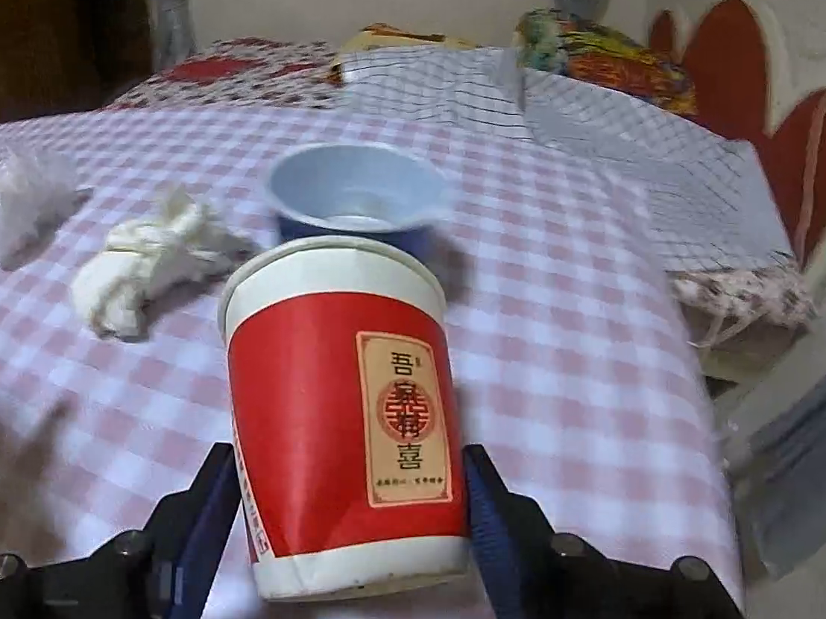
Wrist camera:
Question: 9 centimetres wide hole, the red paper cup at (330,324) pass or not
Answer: Yes

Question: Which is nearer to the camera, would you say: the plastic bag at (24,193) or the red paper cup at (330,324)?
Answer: That's the red paper cup.

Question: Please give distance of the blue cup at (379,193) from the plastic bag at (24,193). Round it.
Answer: Roughly 22 centimetres.

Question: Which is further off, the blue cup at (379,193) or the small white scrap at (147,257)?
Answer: The blue cup is more distant.

